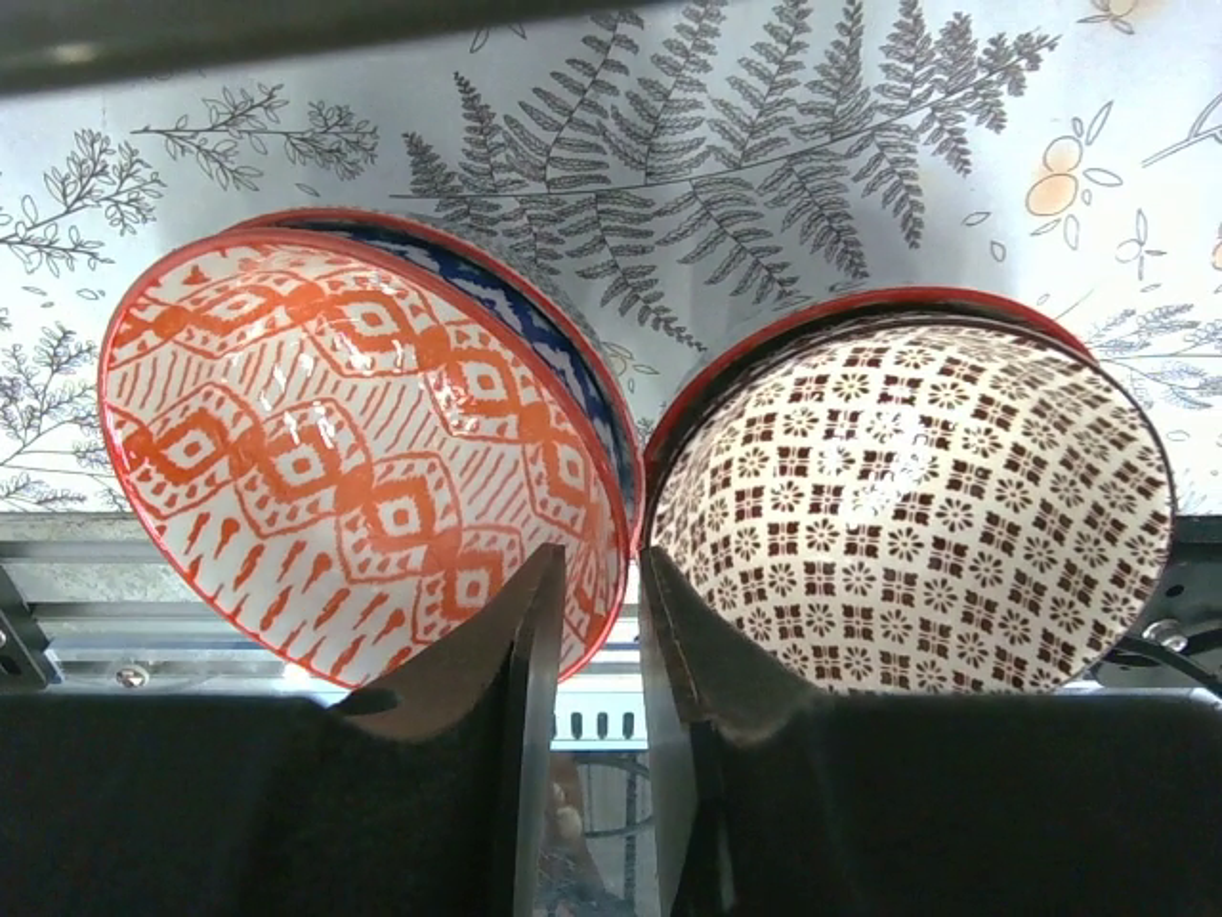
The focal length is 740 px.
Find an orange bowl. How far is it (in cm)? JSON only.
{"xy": [365, 461], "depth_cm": 18.8}
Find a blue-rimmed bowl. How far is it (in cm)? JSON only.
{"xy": [556, 335], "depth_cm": 14.5}
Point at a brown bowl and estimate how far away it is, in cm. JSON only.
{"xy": [917, 505], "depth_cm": 19.8}
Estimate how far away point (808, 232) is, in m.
0.200
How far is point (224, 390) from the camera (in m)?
0.168
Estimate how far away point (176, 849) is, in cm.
2.9
